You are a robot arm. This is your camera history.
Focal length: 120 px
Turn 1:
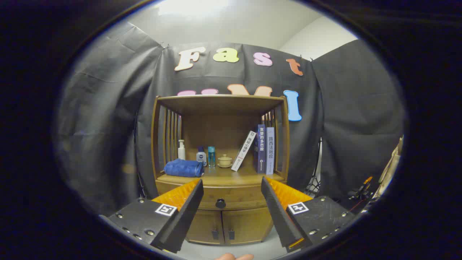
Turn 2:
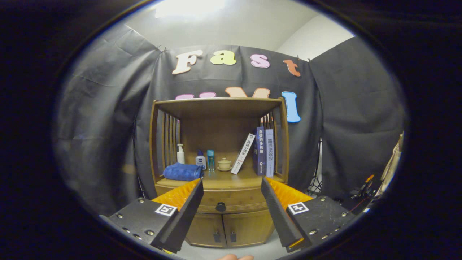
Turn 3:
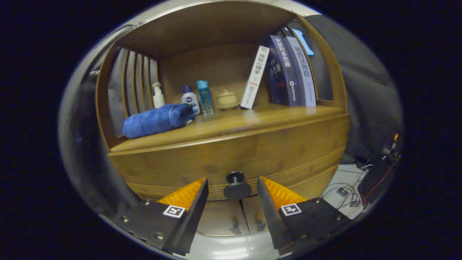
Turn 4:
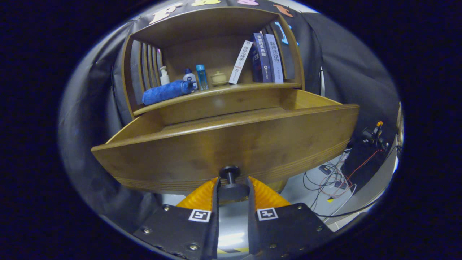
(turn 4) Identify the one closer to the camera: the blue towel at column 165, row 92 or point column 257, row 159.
Point column 257, row 159.
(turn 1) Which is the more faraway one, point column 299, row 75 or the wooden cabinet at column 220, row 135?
Point column 299, row 75.
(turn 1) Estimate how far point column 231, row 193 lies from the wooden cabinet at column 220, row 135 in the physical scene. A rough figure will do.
45 cm.
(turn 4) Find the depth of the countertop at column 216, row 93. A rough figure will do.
28 cm.
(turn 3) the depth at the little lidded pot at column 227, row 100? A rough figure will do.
38 cm.
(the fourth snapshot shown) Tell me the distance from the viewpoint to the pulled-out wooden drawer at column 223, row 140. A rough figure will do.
13 cm.
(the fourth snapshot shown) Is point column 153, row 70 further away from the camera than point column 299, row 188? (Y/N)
N.
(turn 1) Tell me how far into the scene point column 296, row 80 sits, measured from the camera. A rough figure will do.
97 cm.
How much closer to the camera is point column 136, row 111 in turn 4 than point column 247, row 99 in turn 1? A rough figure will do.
23 cm.
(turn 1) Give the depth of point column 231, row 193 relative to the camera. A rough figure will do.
40 cm.
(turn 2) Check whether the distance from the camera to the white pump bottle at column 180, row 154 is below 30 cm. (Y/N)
N.
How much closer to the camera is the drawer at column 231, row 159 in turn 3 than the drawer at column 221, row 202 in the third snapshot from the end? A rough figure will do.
21 cm.
